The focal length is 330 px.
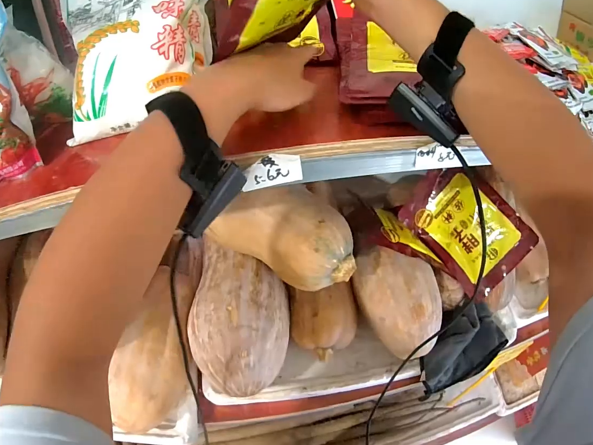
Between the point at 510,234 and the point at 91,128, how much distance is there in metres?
0.634

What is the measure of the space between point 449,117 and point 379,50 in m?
0.158

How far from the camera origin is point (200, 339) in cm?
42.1

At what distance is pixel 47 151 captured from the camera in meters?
0.310

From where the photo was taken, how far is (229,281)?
0.450 meters

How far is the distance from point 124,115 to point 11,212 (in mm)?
169

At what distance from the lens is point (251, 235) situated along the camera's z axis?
44.1 cm

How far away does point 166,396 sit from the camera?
1.309ft

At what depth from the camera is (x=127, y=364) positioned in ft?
1.272

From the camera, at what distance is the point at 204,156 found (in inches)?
8.37

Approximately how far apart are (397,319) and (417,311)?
0.032 metres

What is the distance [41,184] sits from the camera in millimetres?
275

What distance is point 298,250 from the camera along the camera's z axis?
1.326 feet

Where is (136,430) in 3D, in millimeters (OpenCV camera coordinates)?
(-226, 296, 365)

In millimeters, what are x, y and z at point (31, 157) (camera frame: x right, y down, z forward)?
(-300, -80, 284)

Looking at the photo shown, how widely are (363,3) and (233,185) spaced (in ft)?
0.641

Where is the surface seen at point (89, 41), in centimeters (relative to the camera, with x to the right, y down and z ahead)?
(-22.0, -20.2, 26.8)

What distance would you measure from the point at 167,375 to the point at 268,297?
0.186 m
